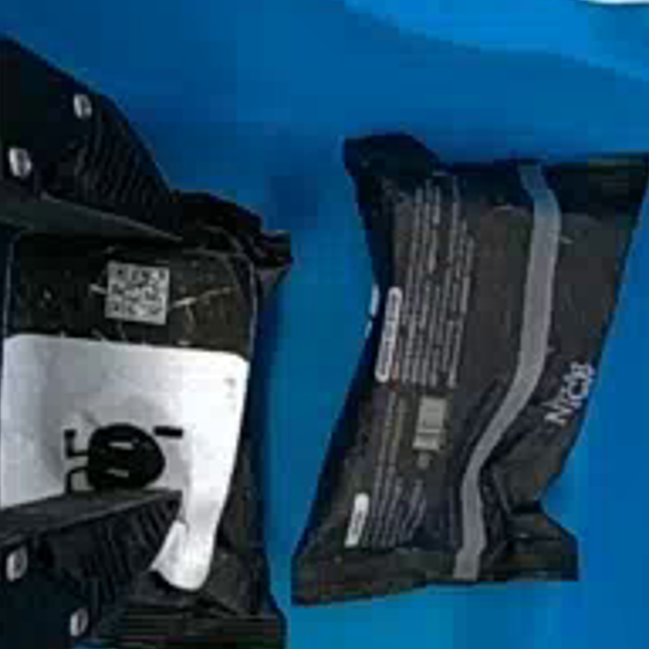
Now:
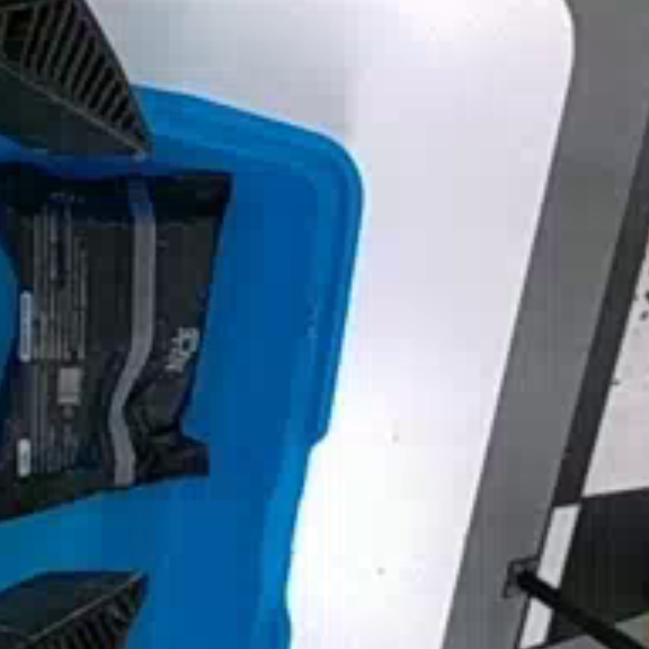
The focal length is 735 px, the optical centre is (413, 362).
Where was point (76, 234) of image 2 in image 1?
[463, 217]
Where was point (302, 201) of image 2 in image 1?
out of view
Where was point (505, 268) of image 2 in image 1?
out of view
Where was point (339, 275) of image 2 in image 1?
out of view
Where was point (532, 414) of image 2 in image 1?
out of view
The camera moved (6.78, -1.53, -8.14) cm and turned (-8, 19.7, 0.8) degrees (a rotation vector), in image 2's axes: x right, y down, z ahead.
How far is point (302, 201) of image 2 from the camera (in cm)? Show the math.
Same point in image 1: out of view, so can't triangulate
Depth by eye ≈ 28.2 cm
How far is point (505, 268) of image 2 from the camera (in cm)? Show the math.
Same point in image 1: out of view, so can't triangulate
Depth by eye ≈ 44.5 cm
